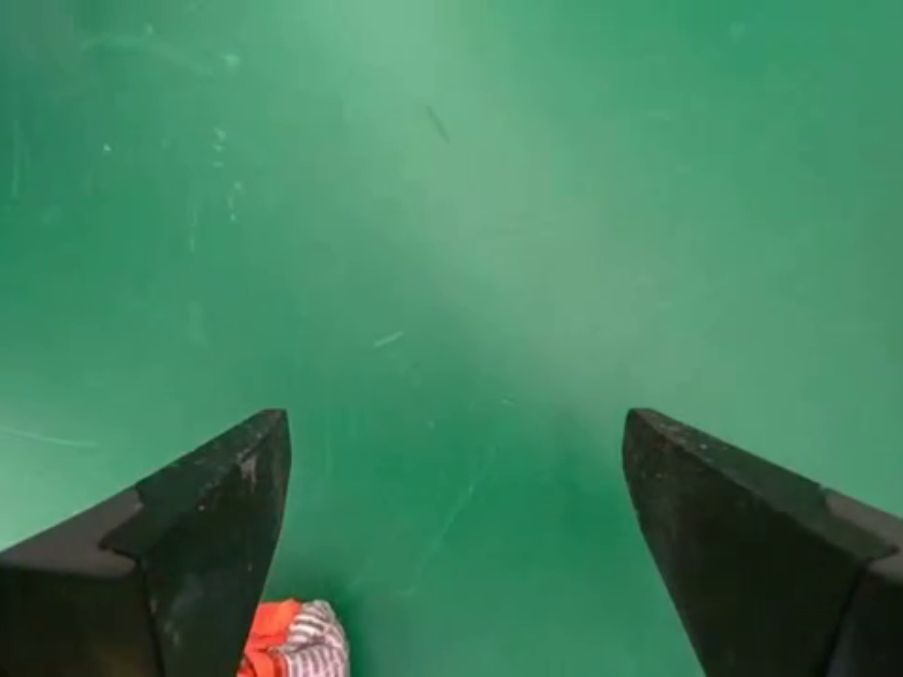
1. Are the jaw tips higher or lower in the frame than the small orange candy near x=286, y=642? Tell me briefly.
The jaw tips are higher in the frame.
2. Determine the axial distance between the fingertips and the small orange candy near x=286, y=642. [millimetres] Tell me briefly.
Around 5 mm forward.
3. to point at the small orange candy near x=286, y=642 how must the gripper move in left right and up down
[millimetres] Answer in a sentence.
Shift 36 mm to the left and 54 mm down.
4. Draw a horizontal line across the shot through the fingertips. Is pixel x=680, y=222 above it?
Yes.
